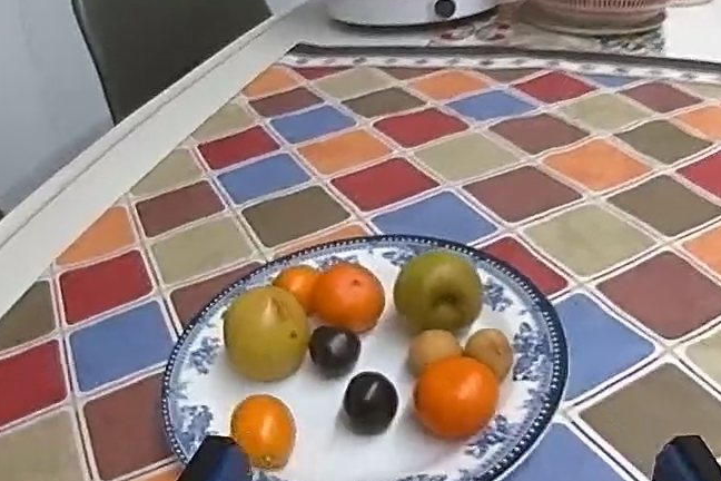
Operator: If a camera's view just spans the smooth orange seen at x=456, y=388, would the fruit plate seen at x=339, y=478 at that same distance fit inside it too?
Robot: no
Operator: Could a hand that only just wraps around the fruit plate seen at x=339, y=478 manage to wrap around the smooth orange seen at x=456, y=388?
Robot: yes
